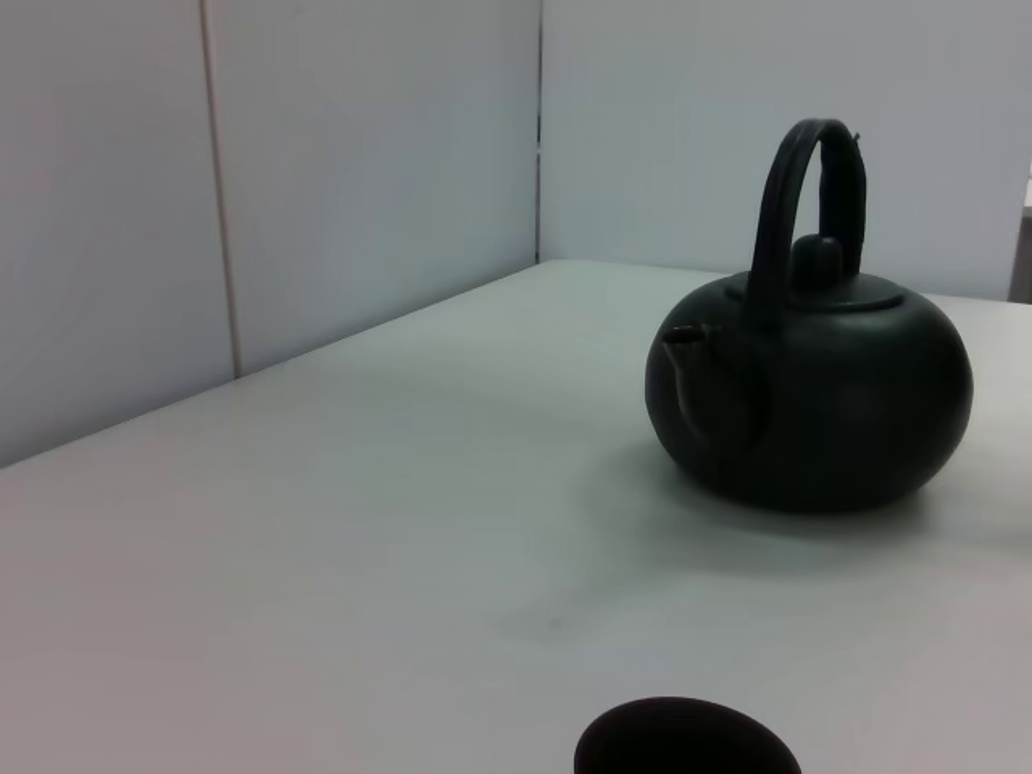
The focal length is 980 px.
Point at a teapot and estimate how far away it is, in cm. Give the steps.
Location: (815, 389)
Opposite edges: (728, 275), (965, 431)
Span in the image = √((965 - 728)² + (431 - 275)²) = 284 px
Physical span ≈ 11.4 cm
Depth = focal length · physical span / span in the image = 980 · 11.4 / 284 = 39.3 cm
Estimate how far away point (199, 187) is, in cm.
54.7
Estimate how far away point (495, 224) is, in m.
0.857
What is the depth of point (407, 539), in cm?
39.6
